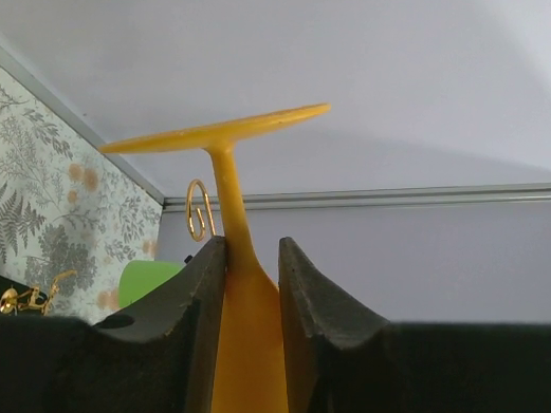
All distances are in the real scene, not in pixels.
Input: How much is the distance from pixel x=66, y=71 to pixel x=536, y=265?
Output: approx. 88.0cm
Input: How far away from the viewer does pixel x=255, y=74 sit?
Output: approx. 54.2cm
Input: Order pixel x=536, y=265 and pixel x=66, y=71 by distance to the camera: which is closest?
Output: pixel x=66, y=71
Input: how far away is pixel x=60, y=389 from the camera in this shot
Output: approx. 3.4cm
